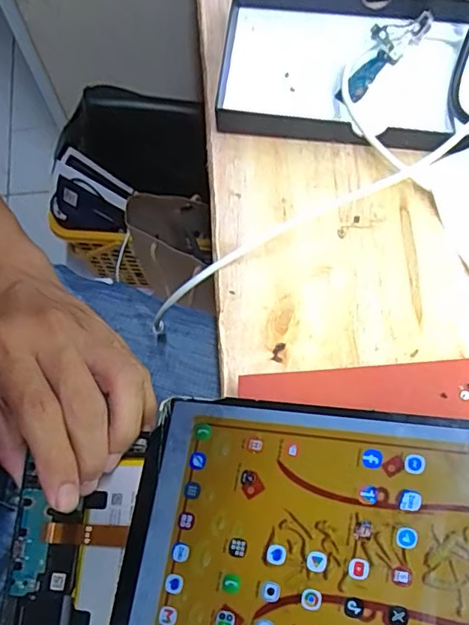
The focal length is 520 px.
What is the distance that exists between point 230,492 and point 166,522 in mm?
33

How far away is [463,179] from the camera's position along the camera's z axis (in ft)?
1.023

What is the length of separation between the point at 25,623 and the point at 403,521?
196 mm

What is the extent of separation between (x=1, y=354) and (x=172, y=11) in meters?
0.829

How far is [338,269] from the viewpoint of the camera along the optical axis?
0.302 metres

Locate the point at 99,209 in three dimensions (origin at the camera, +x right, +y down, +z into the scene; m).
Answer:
(-0.258, -0.183, 1.109)

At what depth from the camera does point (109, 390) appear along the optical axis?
0.255 meters

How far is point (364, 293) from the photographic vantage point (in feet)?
0.966

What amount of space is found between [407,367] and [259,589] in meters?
0.133

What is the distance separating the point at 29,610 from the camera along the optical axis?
24.9cm

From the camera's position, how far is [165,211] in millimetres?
885

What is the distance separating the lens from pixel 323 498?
0.213 meters

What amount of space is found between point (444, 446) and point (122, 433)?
0.152m

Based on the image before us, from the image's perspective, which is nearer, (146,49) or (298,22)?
(298,22)

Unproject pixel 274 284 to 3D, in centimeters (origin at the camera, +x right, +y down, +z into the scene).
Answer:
(2.3, -1.3, 30.0)

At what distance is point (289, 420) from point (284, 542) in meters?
0.055

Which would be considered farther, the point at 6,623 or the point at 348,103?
the point at 348,103

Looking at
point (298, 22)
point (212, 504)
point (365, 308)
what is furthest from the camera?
point (298, 22)

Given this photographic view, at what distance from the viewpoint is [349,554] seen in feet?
0.653

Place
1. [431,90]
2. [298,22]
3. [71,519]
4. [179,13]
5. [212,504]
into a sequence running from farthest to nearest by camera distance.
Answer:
[179,13], [298,22], [431,90], [71,519], [212,504]

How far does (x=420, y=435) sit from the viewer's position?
0.212m

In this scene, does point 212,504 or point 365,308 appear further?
point 365,308

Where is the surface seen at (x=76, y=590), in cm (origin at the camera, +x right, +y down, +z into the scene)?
(-8.0, 13.9, 24.5)
